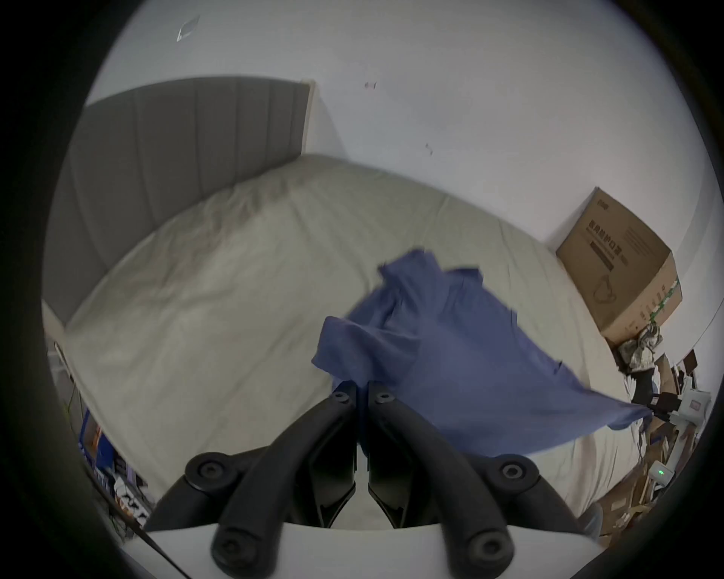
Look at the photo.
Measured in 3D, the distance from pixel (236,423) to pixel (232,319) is 13.7 cm.
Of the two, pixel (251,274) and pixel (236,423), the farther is pixel (251,274).
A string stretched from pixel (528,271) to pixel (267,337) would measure 74.5 cm.
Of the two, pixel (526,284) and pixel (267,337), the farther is pixel (526,284).
